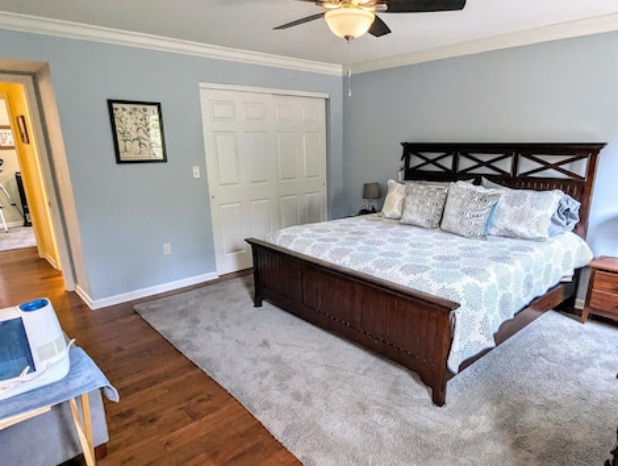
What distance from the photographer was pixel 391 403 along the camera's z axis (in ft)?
7.37

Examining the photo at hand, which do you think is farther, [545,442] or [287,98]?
[287,98]

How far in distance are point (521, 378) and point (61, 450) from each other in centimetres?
257

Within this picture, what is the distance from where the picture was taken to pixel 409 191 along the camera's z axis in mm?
3847

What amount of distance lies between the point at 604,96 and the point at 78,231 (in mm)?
4689

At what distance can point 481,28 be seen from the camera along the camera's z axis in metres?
3.36

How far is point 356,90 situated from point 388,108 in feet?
2.03

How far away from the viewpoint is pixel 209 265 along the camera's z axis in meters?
4.61

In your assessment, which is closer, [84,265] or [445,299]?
[445,299]

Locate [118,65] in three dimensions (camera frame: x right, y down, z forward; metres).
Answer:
(-1.67, -1.48, 3.73)

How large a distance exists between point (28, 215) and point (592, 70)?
9.16 meters

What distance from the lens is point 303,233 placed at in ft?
11.2

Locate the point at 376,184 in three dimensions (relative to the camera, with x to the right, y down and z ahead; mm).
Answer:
(854, -588, 4850)

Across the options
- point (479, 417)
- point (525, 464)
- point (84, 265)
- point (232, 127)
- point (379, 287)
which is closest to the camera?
point (525, 464)

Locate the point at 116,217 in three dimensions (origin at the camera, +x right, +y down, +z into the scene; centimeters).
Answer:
(-181, -13, 388)

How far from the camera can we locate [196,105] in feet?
13.8

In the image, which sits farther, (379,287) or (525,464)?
(379,287)

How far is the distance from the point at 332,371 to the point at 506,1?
284 centimetres

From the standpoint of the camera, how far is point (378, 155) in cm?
503

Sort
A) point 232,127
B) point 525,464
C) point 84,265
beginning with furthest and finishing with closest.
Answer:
point 232,127 → point 84,265 → point 525,464

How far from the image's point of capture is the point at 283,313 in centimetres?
353

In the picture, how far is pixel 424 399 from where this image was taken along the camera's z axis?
2.26 metres

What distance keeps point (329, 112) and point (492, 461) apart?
4.51 metres
